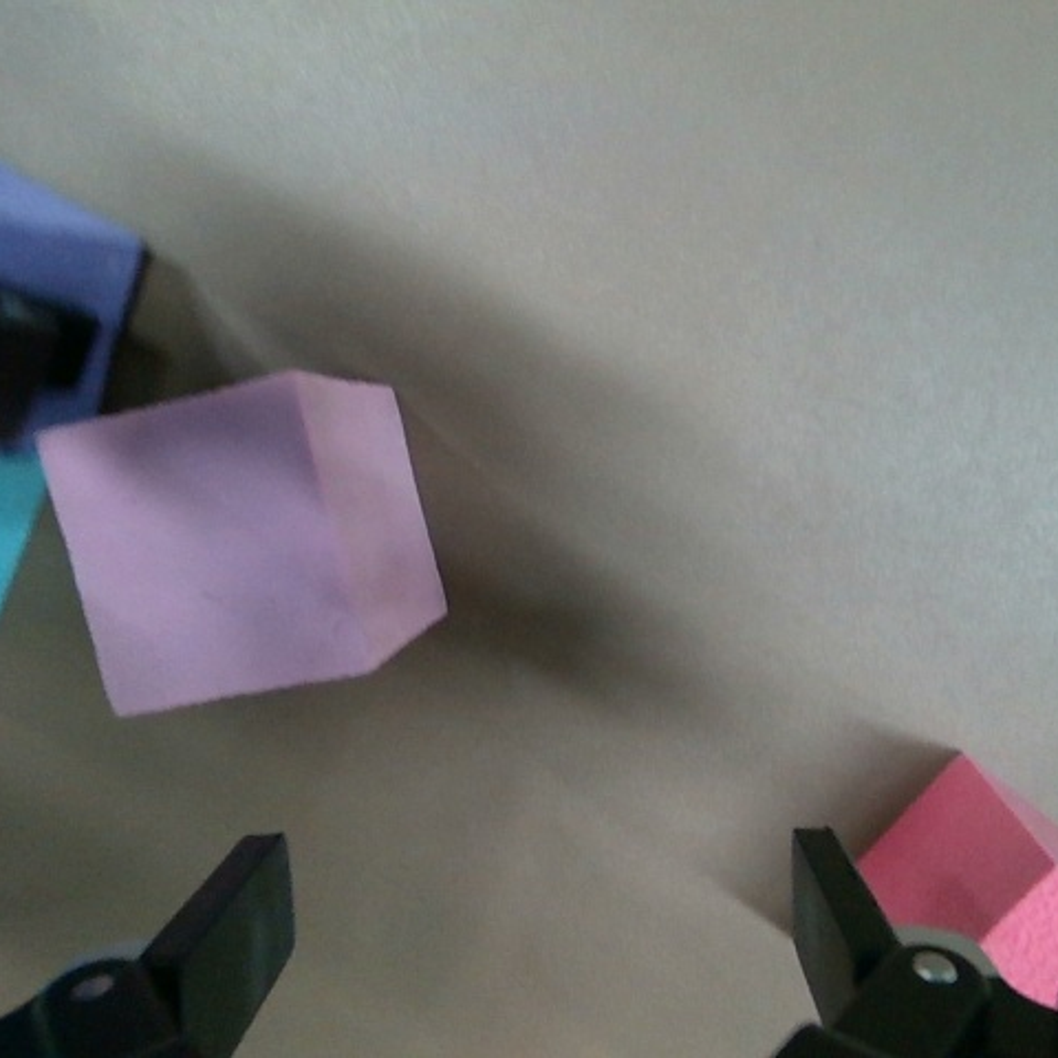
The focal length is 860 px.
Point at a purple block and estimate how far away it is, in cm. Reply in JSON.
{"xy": [245, 563], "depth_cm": 16.4}
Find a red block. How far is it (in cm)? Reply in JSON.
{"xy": [1037, 909], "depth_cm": 16.5}
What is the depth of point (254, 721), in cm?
24.1
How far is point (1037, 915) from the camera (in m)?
0.165
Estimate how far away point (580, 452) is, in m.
0.221
